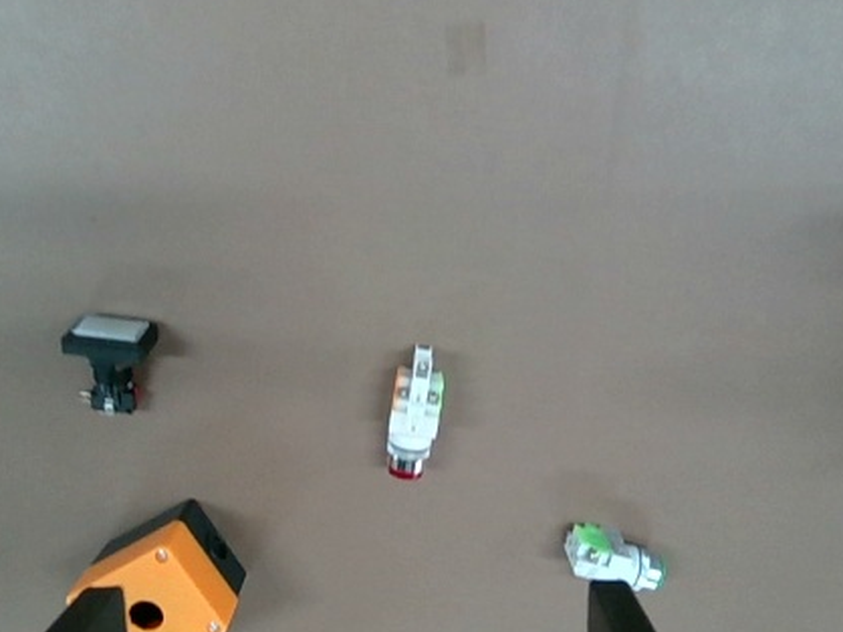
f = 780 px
**Which image direction, left or right, takes a centred tool away from the orange box at <158, 582>?**
right

**To centre the black button at <113, 352> in the photo, should the black button at <113, 352> be slid left or right, as seen from the camera?**
right

